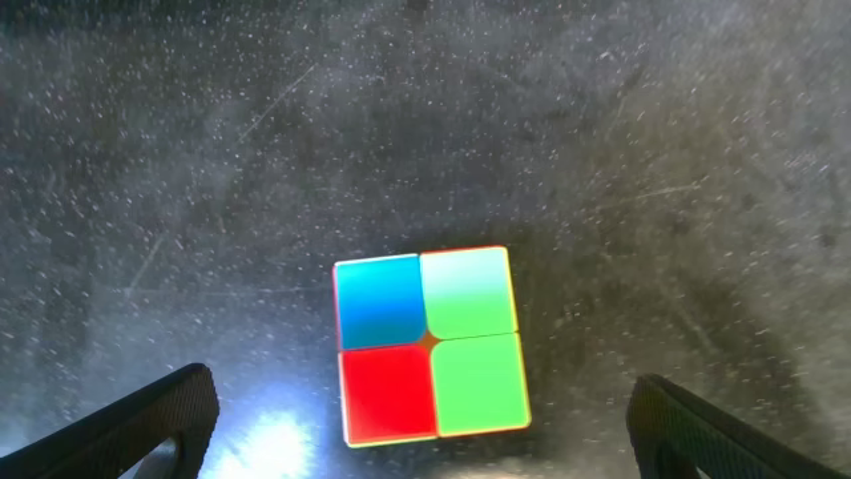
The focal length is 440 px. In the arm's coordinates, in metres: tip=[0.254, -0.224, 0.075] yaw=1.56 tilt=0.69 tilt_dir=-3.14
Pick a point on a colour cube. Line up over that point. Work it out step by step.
Colour cube: pixel (428, 343)
Spot straight below the gripper: (425, 370)
Gap right in the picture ≈ 0.001 m
Gap up in the picture ≈ 0.007 m
Picture right, in the arm's axes = (cos(yaw), sin(yaw)) = (cos(1.56), sin(1.56)) = (0.011, 1.000)
Picture up, in the arm's axes = (-sin(yaw), cos(yaw)) = (-1.000, 0.011)
Move = gap right × picture right + gap up × picture up = 0.001 × (0.011, 1.000) + 0.007 × (-1.000, 0.011) = (-0.007, 0.001) m
Target = tip + move = (0.254, -0.224) + (-0.007, 0.001) = (0.247, -0.223) m
Length of the move = √((-0.007)² + 0.001²) = 0.007 m
Lined up to begin with (within 0.02 m)? 0.007 < 0.02, so yes
